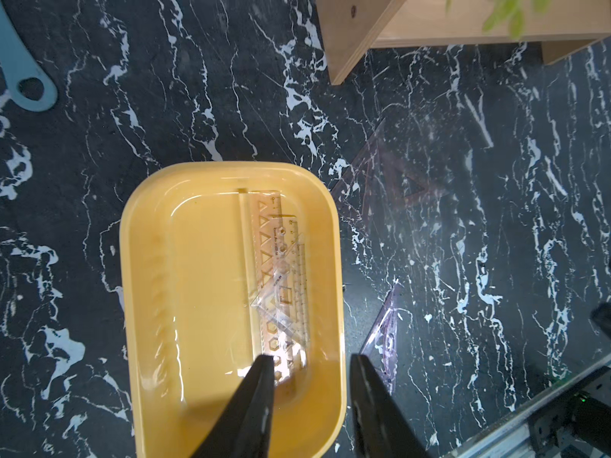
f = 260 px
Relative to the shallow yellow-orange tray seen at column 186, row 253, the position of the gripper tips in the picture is lower.
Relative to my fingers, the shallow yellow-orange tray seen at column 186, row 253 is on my left.
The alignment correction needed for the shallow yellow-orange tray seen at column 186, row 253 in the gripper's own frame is 12 centimeters left and 5 centimeters down.
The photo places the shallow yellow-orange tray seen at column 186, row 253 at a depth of 24 centimeters.
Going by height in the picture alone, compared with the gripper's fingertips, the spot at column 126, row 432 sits lower.
